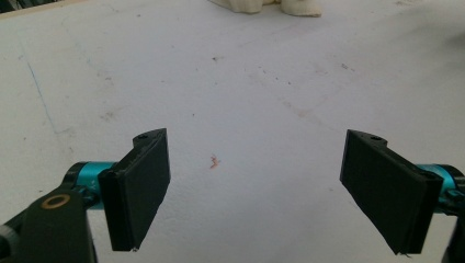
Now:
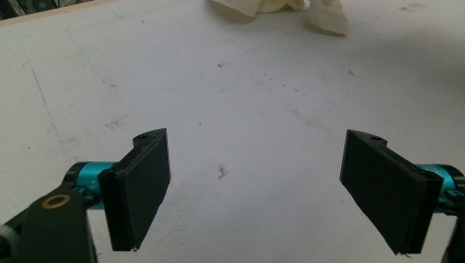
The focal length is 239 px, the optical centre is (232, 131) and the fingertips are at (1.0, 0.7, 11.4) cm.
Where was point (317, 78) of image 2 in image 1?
[311, 71]
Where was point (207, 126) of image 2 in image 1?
[201, 118]
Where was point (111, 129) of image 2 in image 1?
[105, 121]
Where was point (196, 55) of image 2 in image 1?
[191, 48]
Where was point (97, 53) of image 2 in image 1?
[92, 46]
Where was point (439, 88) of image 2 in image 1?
[432, 81]
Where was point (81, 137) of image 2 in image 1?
[76, 128]
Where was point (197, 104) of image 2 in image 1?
[191, 96]
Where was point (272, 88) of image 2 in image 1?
[266, 81]
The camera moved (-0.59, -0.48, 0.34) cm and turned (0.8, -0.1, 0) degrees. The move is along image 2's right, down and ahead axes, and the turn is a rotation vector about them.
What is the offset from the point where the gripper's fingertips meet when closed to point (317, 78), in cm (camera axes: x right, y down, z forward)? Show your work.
In image 1: (311, 71)
Lens distortion: small
Corrected for the turn = (311, 71) rotated by (-0.8, 0.1, 0) degrees = (311, 75)
Shift in x = 311 - 317 = -6 px, too small to triangulate
Depth ≈ 25.9 cm
Right of the camera = (x - centre x) × depth / focal length = (317 - 232) × 25.9 / 239 = 9.2 cm
Down from the camera = (y - centre y) × depth / focal length = (78 - 131) × 25.9 / 239 = -5.7 cm
Offset = (right, down, depth) - fingertips = (9.2, -5.7, 25.9) - (1.0, 0.7, 11.4) = (8.2, -6.4, 14.5) cm
If I closed now, would that point be between the fingertips? no
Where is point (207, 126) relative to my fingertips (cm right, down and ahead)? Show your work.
In image 1: (201, 118)
Lens distortion: small
Corrected for the turn = (201, 118) rotated by (-0.8, 0.1, 0) degrees = (201, 121)
Shift in x = 201 - 207 = -6 px, too small to triangulate
Depth ≈ 21.0 cm
Right of the camera = (x - centre x) × depth / focal length = (207 - 232) × 21.0 / 239 = -2.2 cm
Down from the camera = (y - centre y) × depth / focal length = (126 - 131) × 21.0 / 239 = -0.4 cm
Offset = (right, down, depth) - fingertips = (-2.2, -0.4, 21.0) - (1.0, 0.7, 11.4) = (-3.2, -1.1, 9.6) cm
If I closed now, would that point be between the fingertips? no
